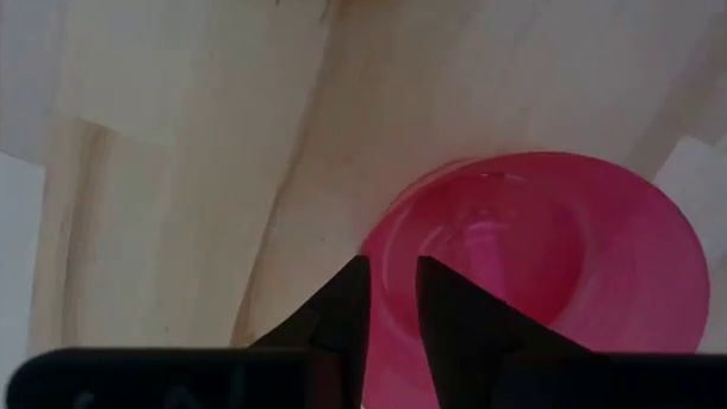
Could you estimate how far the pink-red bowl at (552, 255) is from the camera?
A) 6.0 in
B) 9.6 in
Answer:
A)
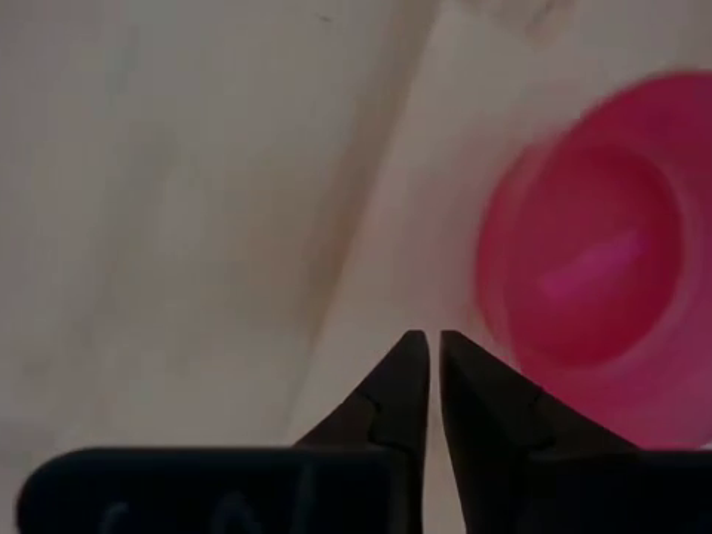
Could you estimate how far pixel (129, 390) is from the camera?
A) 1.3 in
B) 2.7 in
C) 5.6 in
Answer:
C)
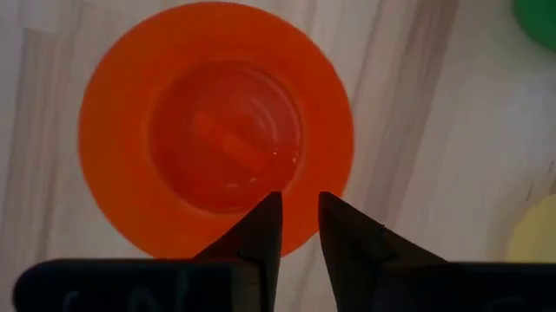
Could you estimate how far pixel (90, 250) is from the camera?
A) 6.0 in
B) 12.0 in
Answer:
A)
